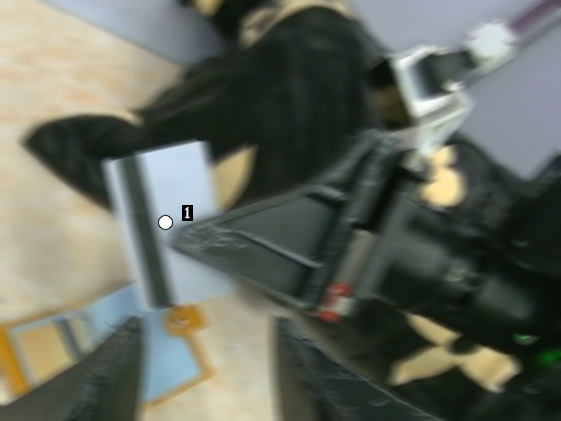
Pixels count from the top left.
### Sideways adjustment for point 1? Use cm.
left by 2.3 centimetres

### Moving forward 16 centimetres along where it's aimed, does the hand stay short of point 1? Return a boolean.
false

